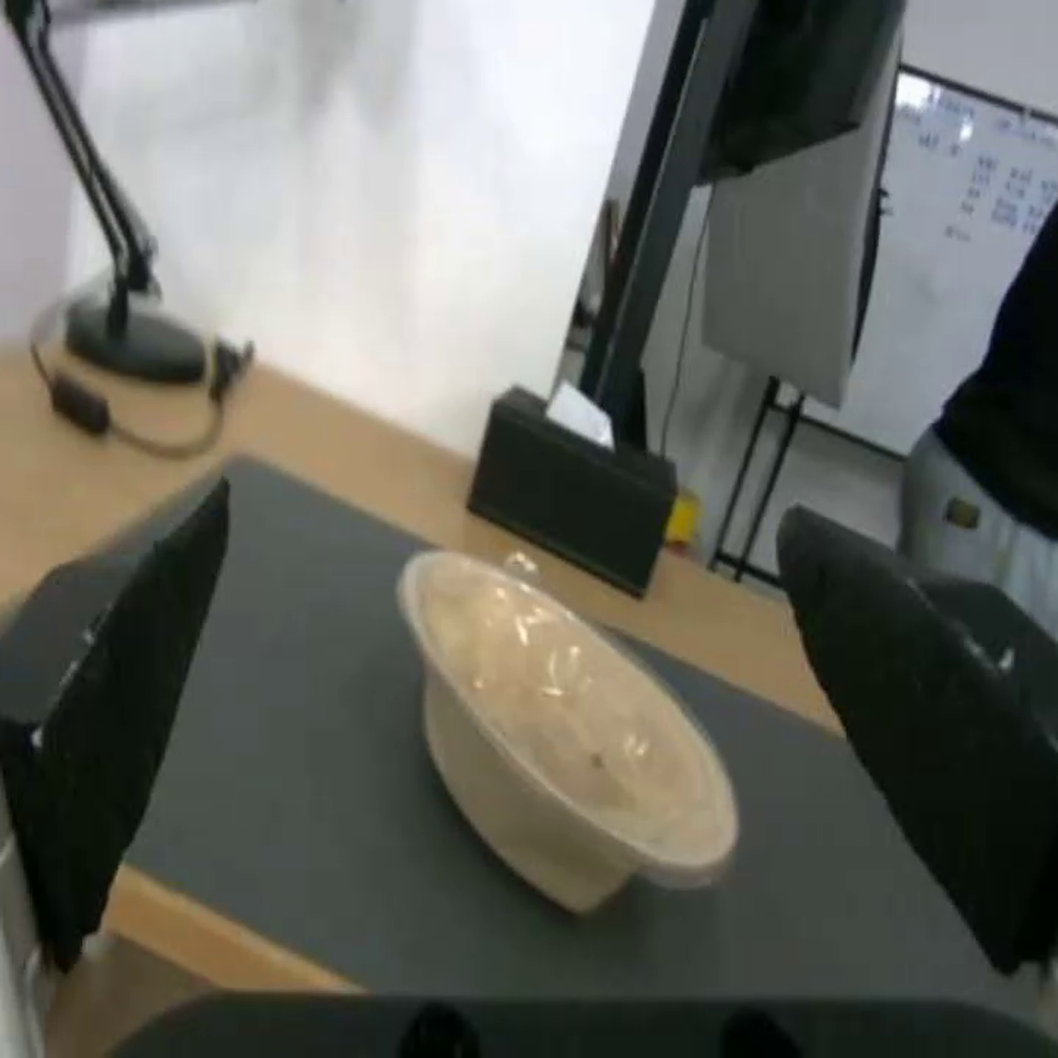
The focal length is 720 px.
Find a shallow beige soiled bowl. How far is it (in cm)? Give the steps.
Position in the image: (565, 750)
Edges: (454, 802), (637, 662)
Apparent size = √((637 - 454)² + (802 - 662)²) = 230 px
Real size ≈ 13.4 cm
Distance from the camera = focal length · real size / apparent size = 720 · 13.4 / 230 = 41.9 cm
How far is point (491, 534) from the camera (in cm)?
74.3
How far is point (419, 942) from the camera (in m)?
0.32
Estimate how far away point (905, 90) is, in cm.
245.1
